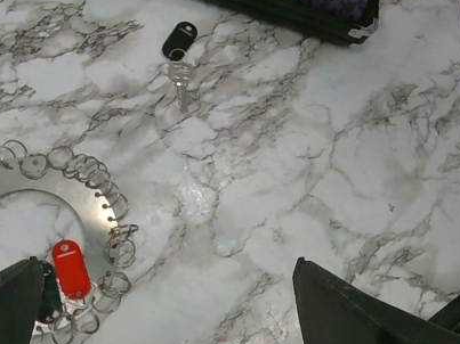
Suppose a pointer is wrongly resting on the plain silver key located at column 178, row 68 instead of the red-headed key located at column 72, row 272. To fix it, should it slide right or left in the picture? left
Would the horizontal pixel coordinate of the centre be smaller than that of the red-headed key located at column 72, row 272? no
Treated as a south-up map, would the red-headed key located at column 72, row 272 lie to the south of the plain silver key located at column 178, row 68? no
